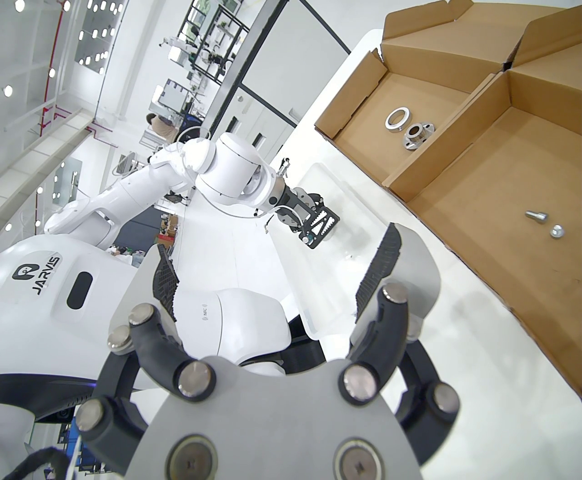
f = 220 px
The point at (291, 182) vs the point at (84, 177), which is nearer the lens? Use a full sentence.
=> In the depth comparison of the point at (291, 182) and the point at (84, 177), the closer one is the point at (291, 182).
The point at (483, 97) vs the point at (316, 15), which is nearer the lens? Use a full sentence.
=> In the depth comparison of the point at (483, 97) and the point at (316, 15), the closer one is the point at (483, 97).
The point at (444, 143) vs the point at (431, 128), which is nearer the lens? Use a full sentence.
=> In the depth comparison of the point at (444, 143) and the point at (431, 128), the closer one is the point at (444, 143).
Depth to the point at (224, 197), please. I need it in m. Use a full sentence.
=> From the viewpoint of this photo, the point at (224, 197) is 0.360 m away.
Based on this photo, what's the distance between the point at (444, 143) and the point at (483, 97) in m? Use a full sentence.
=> From the point at (444, 143) to the point at (483, 97) it is 0.074 m.
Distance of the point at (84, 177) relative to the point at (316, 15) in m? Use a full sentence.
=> The real-world distance between the point at (316, 15) and the point at (84, 177) is approximately 6.633 m.
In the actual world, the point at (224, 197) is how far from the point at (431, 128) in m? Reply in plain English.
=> Straight-line distance, the point at (224, 197) to the point at (431, 128): 0.390 m.
